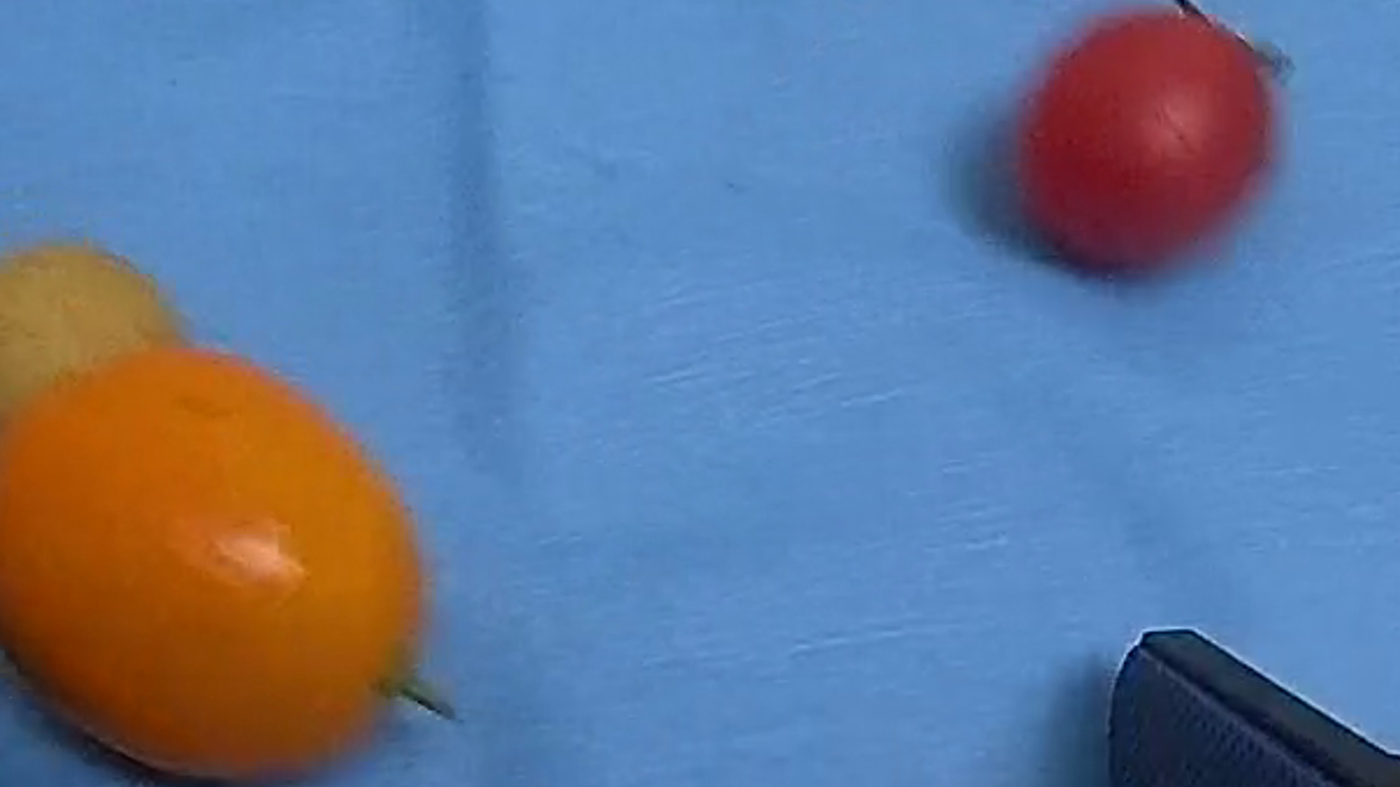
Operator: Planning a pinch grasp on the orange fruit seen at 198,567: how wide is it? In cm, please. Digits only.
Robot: 3.9
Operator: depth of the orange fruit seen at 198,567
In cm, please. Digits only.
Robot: 13.0
